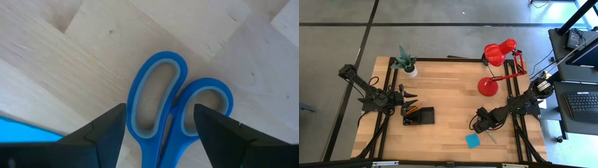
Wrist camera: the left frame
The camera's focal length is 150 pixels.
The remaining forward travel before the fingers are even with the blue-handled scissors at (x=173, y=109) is 0.3in.
